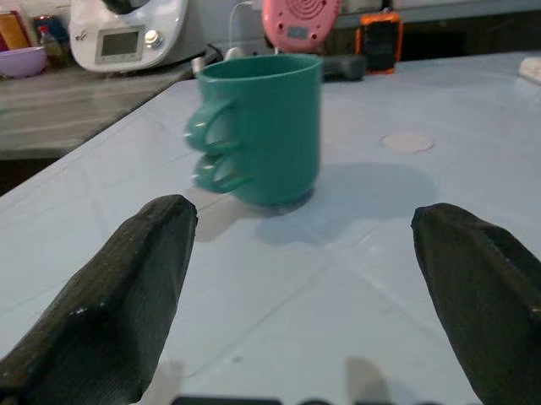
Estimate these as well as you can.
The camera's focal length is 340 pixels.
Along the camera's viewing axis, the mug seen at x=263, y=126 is 20.6 centimeters out.
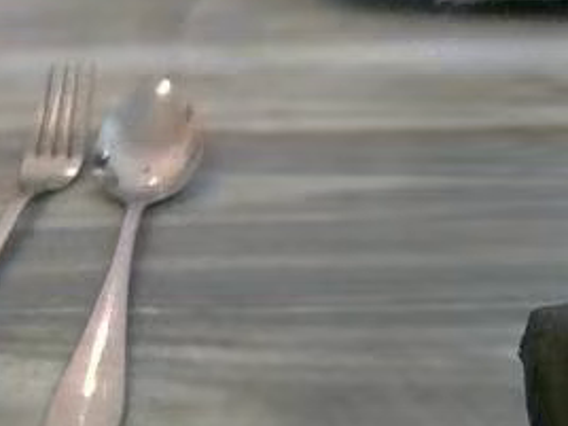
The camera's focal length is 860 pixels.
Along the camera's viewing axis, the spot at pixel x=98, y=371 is 21.3 centimeters out.
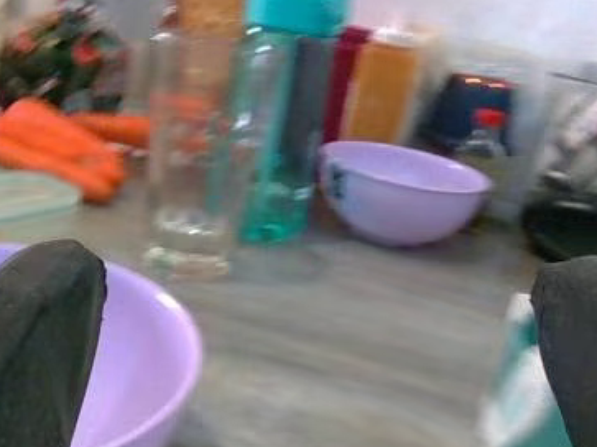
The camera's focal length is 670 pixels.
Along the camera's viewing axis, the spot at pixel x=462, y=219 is 54.4 centimeters out.
